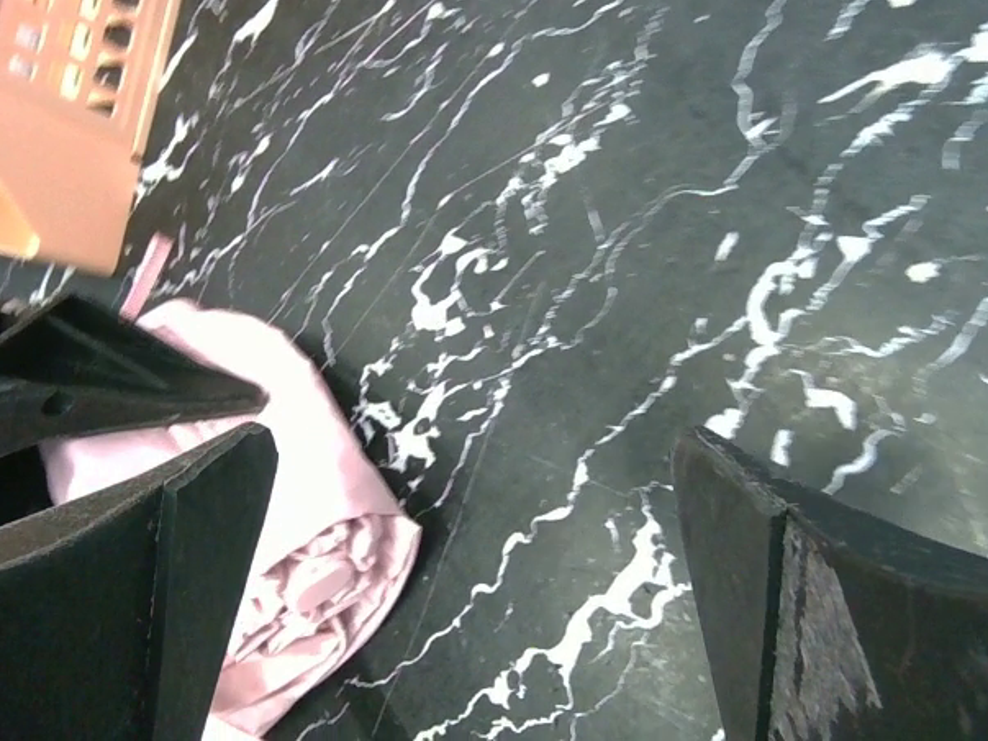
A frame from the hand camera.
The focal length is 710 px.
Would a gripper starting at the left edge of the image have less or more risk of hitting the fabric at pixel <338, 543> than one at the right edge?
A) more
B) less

A) more

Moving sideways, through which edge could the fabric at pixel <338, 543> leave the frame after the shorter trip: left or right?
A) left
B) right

A) left

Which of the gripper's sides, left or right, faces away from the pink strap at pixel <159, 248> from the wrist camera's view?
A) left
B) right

B) right

